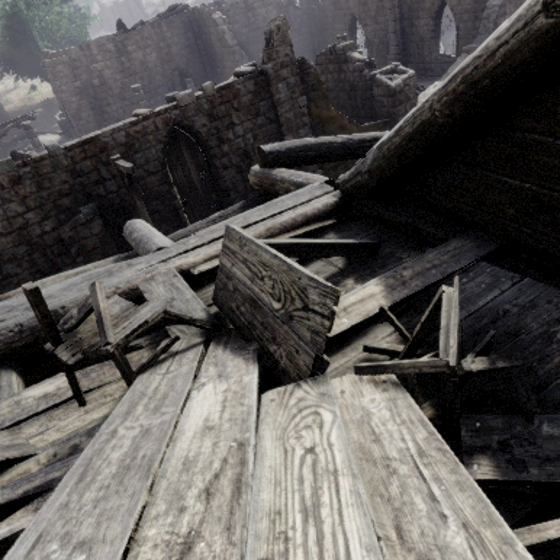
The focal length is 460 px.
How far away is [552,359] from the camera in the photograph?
8.33 ft

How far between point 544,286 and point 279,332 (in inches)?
73.4

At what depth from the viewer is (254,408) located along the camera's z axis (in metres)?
2.18

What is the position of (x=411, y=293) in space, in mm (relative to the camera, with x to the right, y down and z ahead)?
(975, 111, 3365)

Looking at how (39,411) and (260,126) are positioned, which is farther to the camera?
(260,126)

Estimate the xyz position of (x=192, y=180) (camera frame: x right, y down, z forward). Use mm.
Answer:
(-3189, -3603, 17801)

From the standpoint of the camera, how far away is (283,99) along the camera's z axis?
17.9 m

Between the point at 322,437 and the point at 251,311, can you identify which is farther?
the point at 251,311

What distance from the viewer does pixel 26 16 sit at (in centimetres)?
3959

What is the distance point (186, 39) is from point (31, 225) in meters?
24.5

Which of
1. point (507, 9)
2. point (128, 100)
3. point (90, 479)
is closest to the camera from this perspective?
point (90, 479)

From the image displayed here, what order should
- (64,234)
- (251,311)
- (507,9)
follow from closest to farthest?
1. (251,311)
2. (64,234)
3. (507,9)

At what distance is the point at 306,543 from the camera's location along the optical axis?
1.23 m

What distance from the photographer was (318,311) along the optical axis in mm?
2582

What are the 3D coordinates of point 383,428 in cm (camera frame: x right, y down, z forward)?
(44, 63, 188)

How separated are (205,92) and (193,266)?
13475 mm

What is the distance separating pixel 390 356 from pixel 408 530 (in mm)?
1652

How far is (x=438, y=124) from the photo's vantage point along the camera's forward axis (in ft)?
11.7

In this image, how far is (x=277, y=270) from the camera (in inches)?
120

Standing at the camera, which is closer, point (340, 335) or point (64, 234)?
point (340, 335)

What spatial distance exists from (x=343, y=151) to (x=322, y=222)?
3.03 m

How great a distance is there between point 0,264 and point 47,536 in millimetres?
15961

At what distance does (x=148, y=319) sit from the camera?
305 centimetres
